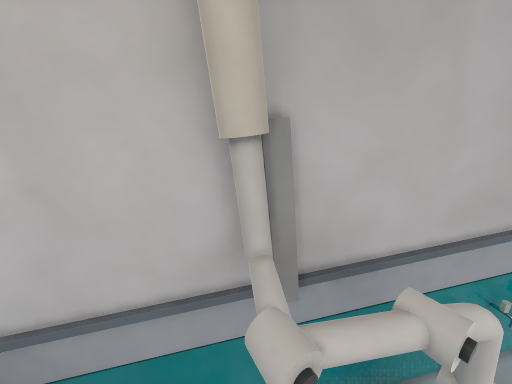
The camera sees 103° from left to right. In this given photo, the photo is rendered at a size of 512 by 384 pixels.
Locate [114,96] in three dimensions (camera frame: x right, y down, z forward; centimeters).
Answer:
(-35.4, -23.9, 51.2)

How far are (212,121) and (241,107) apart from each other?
0.572ft

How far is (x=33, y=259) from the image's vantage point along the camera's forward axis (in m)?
0.604

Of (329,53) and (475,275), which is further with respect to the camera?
(475,275)

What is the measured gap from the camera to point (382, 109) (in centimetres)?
63.3

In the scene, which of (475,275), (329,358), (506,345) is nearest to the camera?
(329,358)

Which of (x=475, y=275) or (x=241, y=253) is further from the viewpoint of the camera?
(x=475, y=275)

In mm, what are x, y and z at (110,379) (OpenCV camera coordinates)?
(-553, 713, 777)

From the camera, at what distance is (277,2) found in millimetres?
506

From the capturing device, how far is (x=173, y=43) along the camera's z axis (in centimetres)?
49.8

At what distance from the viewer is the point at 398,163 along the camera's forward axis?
0.702 metres

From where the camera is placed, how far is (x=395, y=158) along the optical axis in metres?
0.694

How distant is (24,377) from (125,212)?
0.740m

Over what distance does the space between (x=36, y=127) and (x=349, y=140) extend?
0.851 metres

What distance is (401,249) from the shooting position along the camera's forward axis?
2.712 feet

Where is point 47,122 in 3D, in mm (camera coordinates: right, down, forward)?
(-516, -172, 506)

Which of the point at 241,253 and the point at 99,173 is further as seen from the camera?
the point at 241,253

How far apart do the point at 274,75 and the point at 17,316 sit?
1.083 metres

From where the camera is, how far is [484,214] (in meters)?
0.840

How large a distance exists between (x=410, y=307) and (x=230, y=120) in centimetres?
54.4

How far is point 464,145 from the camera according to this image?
0.722 metres

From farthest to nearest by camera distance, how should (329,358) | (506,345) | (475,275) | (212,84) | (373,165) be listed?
(506,345) > (475,275) > (373,165) > (212,84) > (329,358)

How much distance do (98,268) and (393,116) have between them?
1.048m
